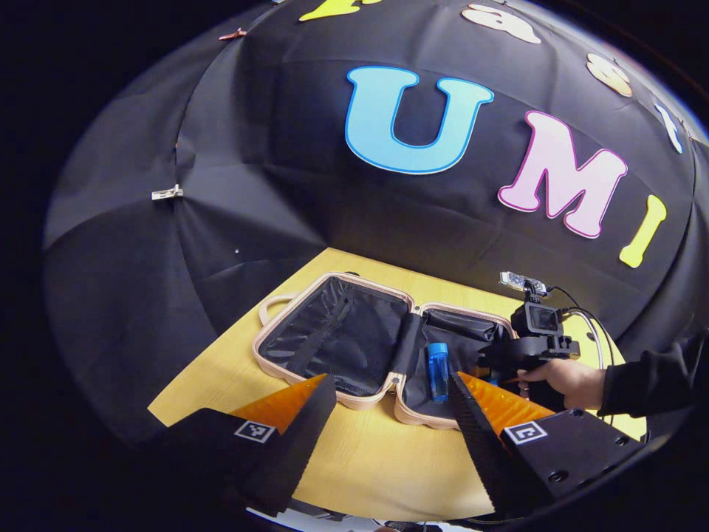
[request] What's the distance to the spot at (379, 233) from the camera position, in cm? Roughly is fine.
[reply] 68
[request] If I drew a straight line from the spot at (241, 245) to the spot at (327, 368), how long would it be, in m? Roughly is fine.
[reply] 0.55
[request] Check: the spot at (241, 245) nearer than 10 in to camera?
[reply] no
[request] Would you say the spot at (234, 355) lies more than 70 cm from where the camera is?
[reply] no
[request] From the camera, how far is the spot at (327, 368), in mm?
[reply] 349
